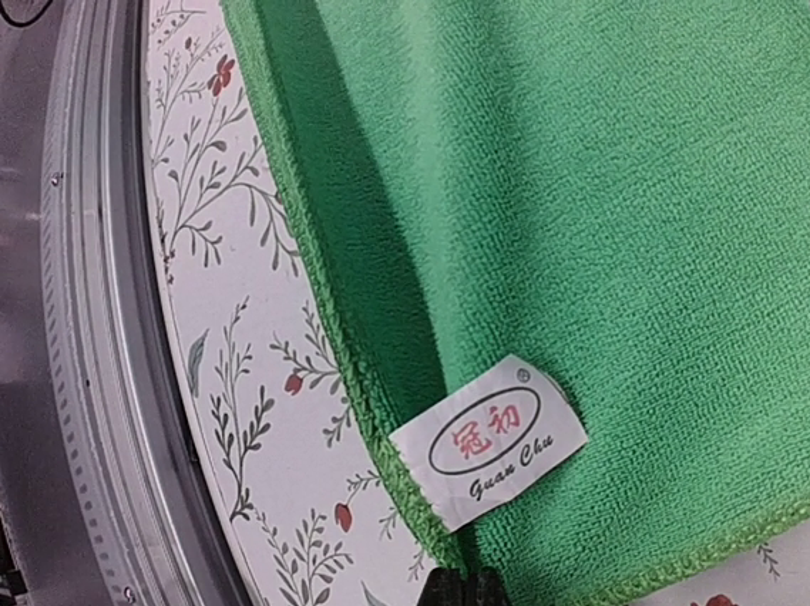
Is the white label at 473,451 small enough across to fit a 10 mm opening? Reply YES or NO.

NO

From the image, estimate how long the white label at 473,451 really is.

~39 mm

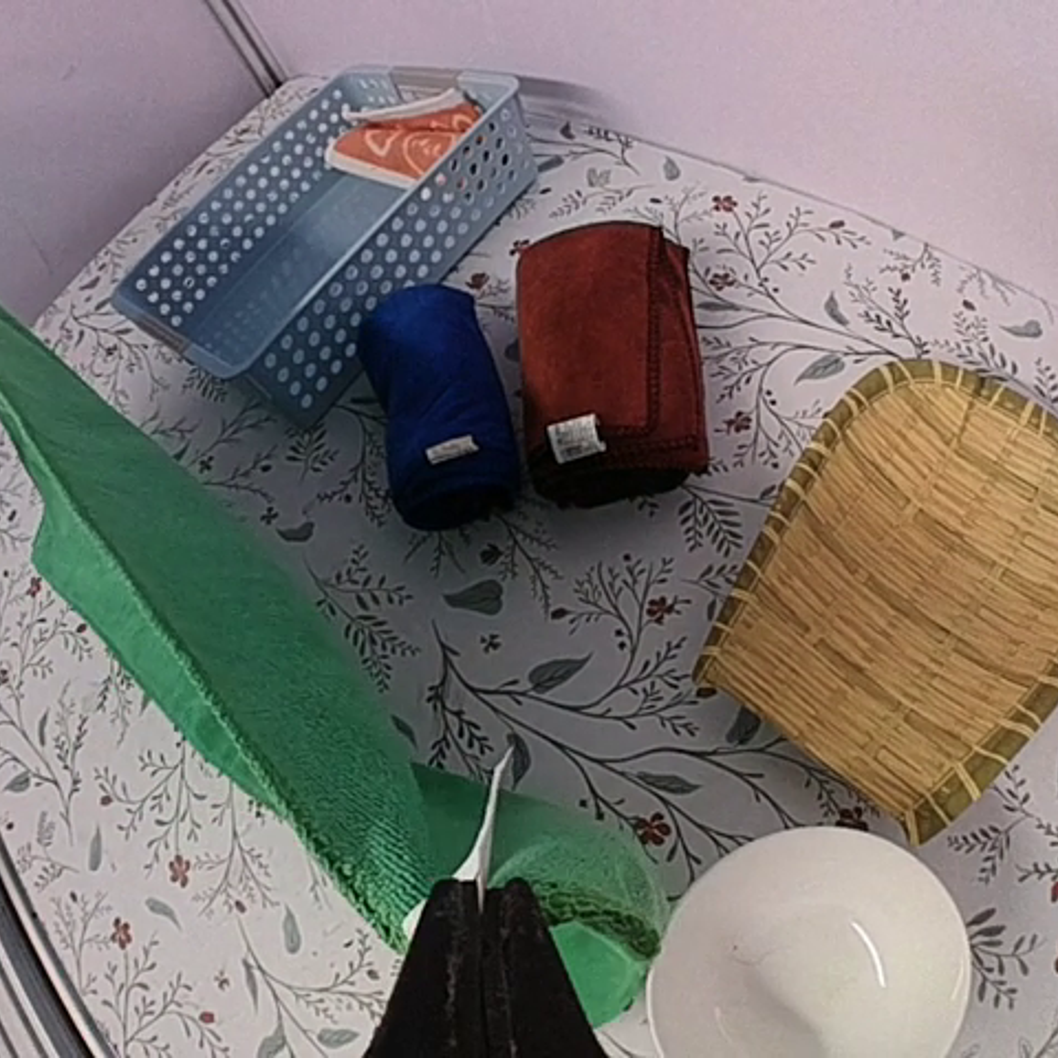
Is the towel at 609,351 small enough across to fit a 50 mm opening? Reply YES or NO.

NO

